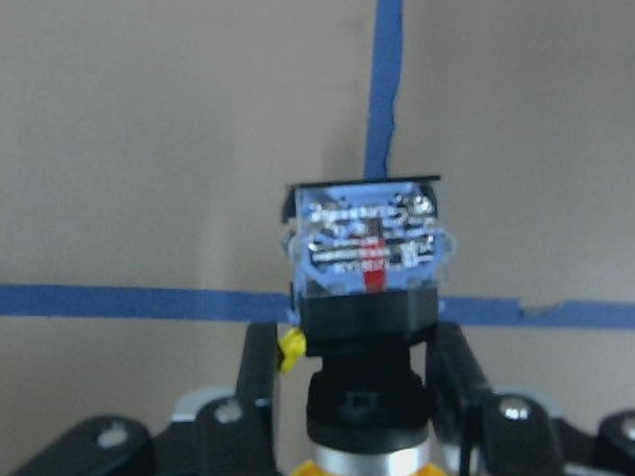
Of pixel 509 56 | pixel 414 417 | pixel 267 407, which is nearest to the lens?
pixel 267 407

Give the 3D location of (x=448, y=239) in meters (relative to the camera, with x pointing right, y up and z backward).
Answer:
(0.042, 0.000, -0.206)

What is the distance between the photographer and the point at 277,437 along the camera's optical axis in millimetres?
129

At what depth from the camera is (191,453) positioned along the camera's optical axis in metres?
0.103

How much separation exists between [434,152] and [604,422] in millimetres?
115

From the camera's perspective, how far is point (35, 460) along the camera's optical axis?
10.2 centimetres

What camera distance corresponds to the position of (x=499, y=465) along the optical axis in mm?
93

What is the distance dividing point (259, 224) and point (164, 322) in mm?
43

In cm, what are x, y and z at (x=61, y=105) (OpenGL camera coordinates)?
(-7.7, 4.0, -18.8)

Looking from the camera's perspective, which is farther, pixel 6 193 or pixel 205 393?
pixel 6 193

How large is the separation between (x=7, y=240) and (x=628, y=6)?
21.6 cm

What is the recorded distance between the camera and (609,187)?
0.221 m

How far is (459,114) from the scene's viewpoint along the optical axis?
209 mm

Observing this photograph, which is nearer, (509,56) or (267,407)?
(267,407)

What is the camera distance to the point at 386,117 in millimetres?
205

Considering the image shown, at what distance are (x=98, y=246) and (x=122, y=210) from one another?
0.043 ft

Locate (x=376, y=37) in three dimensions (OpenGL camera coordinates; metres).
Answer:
(0.019, 0.064, -0.201)

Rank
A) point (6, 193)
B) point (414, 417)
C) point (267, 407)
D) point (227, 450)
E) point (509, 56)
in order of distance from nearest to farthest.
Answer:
1. point (227, 450)
2. point (267, 407)
3. point (414, 417)
4. point (6, 193)
5. point (509, 56)

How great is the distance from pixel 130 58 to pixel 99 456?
0.417 ft

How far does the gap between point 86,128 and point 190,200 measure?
0.125 ft

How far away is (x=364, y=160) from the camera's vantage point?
206mm

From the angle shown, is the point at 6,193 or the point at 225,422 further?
the point at 6,193

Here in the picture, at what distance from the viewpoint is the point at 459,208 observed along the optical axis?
0.699ft
